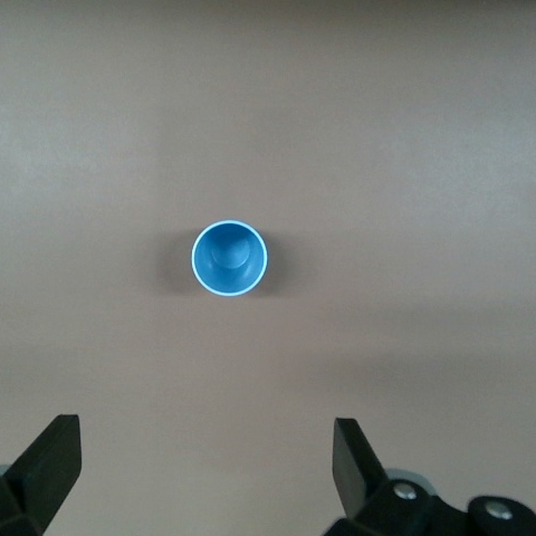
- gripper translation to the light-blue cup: Right 3 mm; up 33 mm; forward 376 mm.
